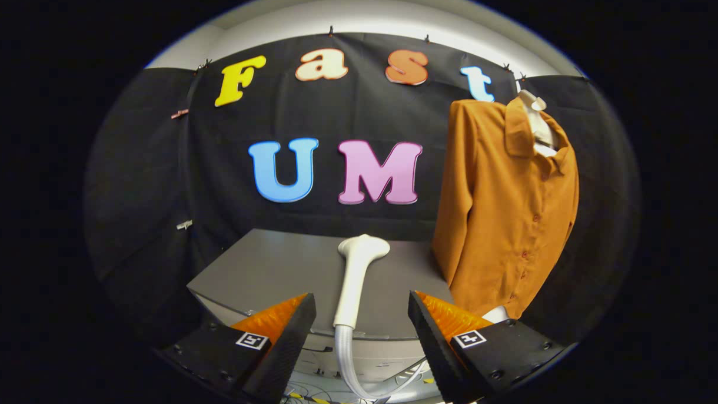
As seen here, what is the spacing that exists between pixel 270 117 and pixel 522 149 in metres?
0.877

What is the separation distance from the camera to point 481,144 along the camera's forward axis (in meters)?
0.276

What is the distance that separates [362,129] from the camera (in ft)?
2.499

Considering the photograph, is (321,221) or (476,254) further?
(321,221)

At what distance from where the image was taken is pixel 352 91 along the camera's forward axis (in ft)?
2.323

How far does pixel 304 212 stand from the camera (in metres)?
0.851

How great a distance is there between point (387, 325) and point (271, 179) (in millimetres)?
777

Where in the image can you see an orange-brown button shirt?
(500, 211)

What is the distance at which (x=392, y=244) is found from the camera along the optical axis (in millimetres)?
479

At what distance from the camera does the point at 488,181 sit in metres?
0.286

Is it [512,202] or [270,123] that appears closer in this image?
[512,202]

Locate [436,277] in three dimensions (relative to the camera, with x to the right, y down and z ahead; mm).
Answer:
(158, 175, 342)

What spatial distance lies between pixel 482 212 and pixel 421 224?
1.955ft

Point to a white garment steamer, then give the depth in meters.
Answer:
(354, 276), 0.318 meters

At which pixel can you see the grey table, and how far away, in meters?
(265, 270), 0.357 meters

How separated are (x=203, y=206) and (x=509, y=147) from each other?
1.208 m

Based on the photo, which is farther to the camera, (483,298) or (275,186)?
(275,186)

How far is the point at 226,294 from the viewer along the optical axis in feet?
0.846

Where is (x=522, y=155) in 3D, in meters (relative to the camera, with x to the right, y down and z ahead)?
(0.312, -0.110, 0.259)

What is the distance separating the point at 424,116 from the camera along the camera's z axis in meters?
0.740

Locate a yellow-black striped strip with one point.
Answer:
[324,401]
